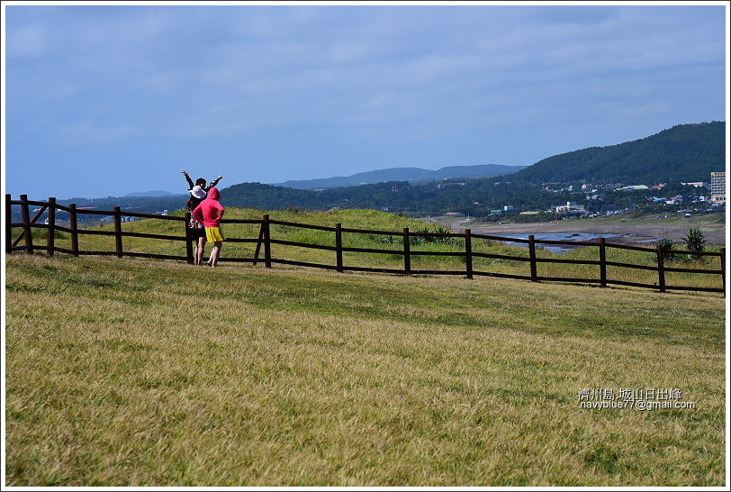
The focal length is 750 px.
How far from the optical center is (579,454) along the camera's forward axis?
662 centimetres

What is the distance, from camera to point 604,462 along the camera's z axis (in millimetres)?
6586

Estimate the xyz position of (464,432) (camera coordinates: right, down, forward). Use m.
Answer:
(0.89, 1.68, 6.80)

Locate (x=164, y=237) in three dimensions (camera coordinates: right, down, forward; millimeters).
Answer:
(-5875, -250, 22016)

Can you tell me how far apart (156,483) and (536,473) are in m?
2.96

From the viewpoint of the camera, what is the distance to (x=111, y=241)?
3488 cm

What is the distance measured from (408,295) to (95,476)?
14.1 meters

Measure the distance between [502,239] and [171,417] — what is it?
809 inches

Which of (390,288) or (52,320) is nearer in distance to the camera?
(52,320)

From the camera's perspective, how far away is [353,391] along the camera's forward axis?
25.2 ft

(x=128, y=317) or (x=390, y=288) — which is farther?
(x=390, y=288)

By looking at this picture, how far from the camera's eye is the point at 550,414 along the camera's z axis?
7.68 m

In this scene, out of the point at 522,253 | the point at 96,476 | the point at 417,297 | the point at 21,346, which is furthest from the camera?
the point at 522,253

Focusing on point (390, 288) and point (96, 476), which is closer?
point (96, 476)

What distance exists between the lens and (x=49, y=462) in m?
5.25

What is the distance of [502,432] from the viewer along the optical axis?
689 cm

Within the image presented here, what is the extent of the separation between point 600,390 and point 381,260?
23875mm

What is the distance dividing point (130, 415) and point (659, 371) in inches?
306

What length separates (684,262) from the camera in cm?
3603

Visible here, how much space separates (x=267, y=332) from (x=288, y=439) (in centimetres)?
466

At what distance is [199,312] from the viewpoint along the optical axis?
12.1 metres

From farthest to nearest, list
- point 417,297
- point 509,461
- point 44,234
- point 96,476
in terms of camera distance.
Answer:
point 44,234, point 417,297, point 509,461, point 96,476

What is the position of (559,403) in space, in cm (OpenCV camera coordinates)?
(211, 171, 821)
